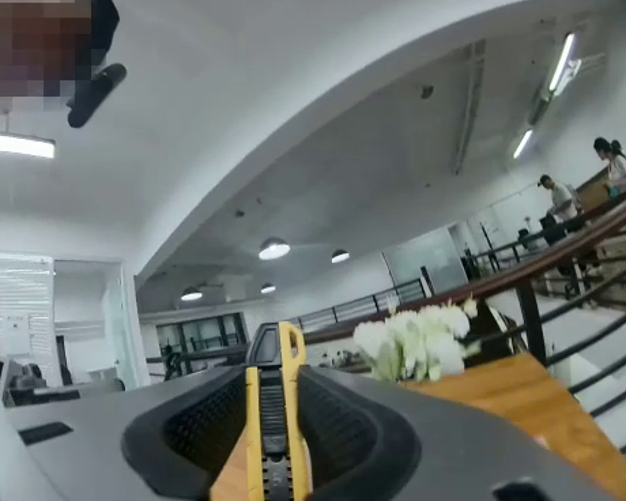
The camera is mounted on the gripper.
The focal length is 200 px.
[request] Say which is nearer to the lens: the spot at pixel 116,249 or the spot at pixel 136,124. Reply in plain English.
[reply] That's the spot at pixel 136,124.
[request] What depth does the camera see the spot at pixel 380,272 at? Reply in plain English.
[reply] Its depth is about 6.9m.
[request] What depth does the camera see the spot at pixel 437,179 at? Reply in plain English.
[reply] 5.6m from the camera.
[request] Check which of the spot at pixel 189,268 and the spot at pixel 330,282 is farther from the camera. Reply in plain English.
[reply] The spot at pixel 330,282, by depth.
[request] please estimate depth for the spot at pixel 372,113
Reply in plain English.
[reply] About 3.0m from the camera.
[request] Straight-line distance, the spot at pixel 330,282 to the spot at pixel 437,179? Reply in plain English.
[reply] Around 4.7m.
